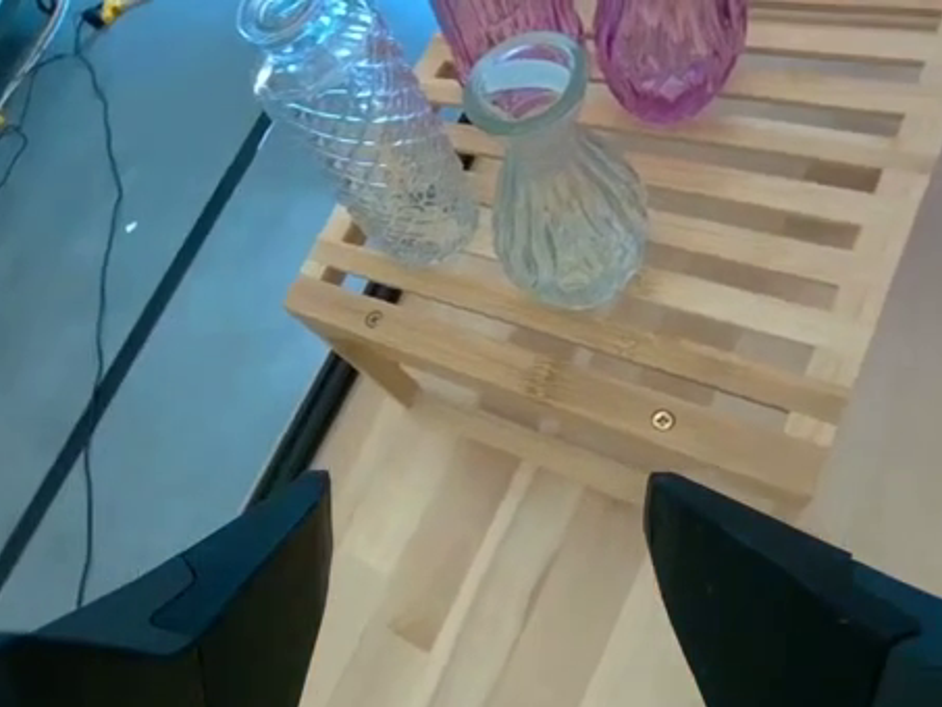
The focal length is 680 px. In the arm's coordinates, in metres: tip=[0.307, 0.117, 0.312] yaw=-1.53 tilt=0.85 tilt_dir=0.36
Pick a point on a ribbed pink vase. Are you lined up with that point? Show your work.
Ribbed pink vase: pixel (666, 40)
Going straight down, the gripper lands at: (638, 644)
Error right in the image ≈ 0.054 m
Error up in the image ≈ 0.203 m
Image right, in the arm's axes = (cos(yaw), sin(yaw)) = (cos(-1.53), sin(-1.53)) = (0.041, -0.999)
Image up, in the arm's axes = (-sin(yaw), cos(yaw)) = (0.999, 0.041)
Move = error right × image right + error up × image up = 0.054 × (0.041, -0.999) + 0.203 × (0.999, 0.041) = (0.205, -0.046) m
Target = tip + move = (0.307, 0.117) + (0.205, -0.046) = (0.512, 0.071) m
Distance to move = √(0.205² + (-0.046)²) = 0.210 m
Lined up (within 0.02 m)? 0.210 ≥ 0.02, so no
